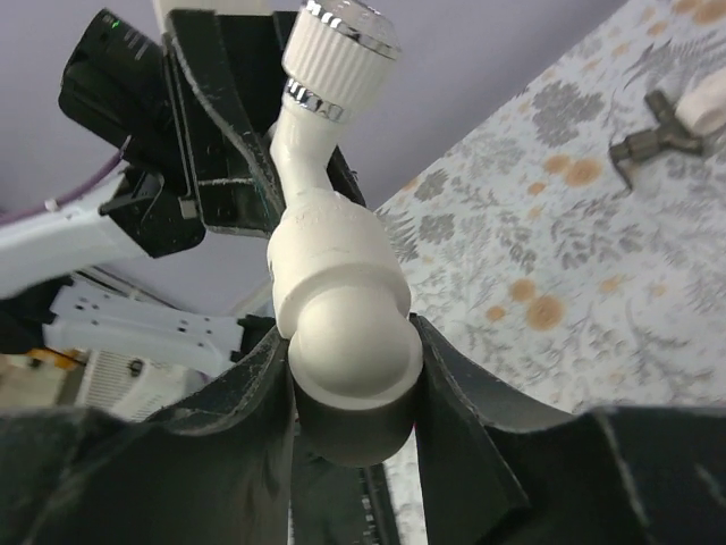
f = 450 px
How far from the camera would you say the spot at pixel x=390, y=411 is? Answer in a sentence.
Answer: The spot at pixel x=390, y=411 appears at a camera distance of 10.1 centimetres.
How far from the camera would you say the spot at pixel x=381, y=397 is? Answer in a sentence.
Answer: The spot at pixel x=381, y=397 appears at a camera distance of 10.0 centimetres.
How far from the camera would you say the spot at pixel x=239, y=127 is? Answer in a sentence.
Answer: The spot at pixel x=239, y=127 appears at a camera distance of 18.4 centimetres.
